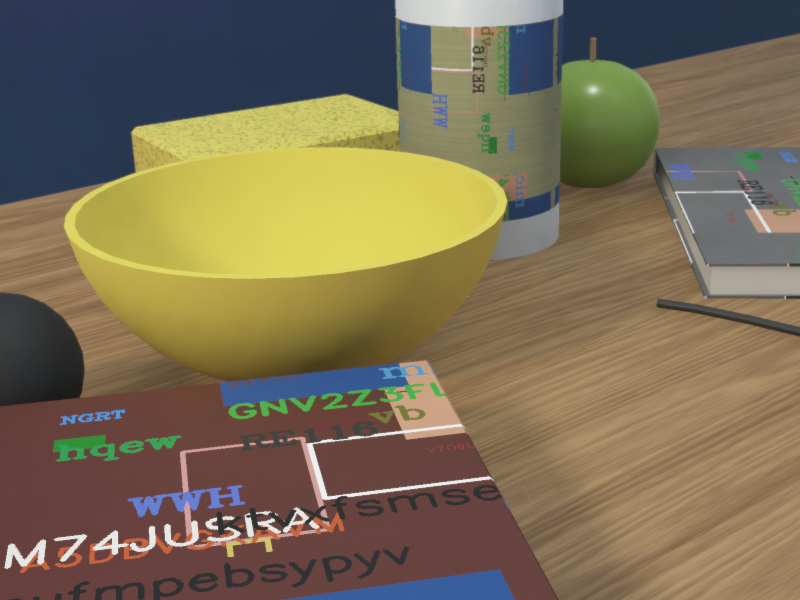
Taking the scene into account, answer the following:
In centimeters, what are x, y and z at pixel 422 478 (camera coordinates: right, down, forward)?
(0.5, 3.9, 27.2)

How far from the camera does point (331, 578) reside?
237 mm

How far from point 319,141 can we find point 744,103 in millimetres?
297

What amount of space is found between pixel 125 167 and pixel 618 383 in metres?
0.537

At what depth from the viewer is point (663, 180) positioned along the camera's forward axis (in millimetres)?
557

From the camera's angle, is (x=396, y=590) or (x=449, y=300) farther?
(x=449, y=300)

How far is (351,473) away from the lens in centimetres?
27.4

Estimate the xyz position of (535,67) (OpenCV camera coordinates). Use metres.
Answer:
(0.049, -0.084, 0.455)

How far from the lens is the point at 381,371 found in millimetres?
324

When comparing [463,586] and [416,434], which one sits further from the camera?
[416,434]

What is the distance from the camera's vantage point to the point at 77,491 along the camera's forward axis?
270 mm

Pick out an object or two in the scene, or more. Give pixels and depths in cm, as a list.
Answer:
- bowl (286, 235): 44.2 cm

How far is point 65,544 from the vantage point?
25.1cm

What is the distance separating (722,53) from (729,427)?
0.557 meters

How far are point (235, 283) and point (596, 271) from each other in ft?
0.586

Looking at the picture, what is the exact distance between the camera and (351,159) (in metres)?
0.441

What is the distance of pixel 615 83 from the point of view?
0.531m

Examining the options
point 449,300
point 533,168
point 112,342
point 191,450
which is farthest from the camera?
point 533,168
